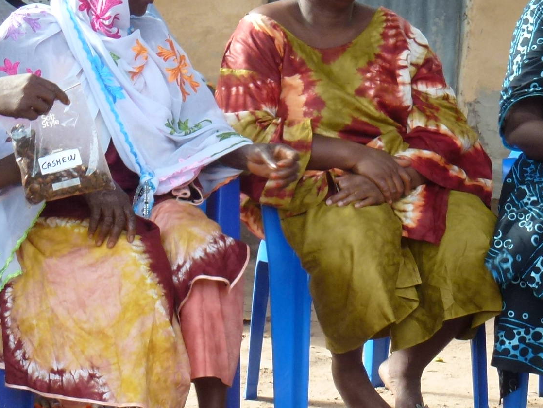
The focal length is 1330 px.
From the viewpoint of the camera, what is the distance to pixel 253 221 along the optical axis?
455 cm

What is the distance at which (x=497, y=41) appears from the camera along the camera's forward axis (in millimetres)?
6773

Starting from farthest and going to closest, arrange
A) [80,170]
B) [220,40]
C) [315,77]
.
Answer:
[220,40] → [315,77] → [80,170]

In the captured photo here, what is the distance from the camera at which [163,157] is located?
13.4 ft

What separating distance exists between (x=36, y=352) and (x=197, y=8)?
3.17m

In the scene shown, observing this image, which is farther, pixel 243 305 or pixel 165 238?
pixel 243 305

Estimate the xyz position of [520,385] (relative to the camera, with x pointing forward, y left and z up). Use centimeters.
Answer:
(443, -83, -60)

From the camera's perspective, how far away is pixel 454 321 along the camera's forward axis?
442cm

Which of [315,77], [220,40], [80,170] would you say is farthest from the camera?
[220,40]

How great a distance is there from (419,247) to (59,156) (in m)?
1.30

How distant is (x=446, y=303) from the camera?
4.32 metres

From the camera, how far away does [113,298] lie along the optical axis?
375 cm

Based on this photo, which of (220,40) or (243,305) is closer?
(243,305)

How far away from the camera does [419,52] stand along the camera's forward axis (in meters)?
4.62

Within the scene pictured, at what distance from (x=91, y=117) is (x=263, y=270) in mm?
991

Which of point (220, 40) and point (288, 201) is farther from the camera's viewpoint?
point (220, 40)

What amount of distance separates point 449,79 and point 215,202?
2.84 meters

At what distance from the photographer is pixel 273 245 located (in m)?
4.36

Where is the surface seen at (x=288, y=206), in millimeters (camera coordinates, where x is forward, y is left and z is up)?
(4322, -56, -10)

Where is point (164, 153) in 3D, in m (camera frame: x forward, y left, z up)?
(4.08, 0.33, 0.15)

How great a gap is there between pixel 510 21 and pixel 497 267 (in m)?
2.71

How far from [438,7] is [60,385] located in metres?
3.73

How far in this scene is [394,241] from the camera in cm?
430
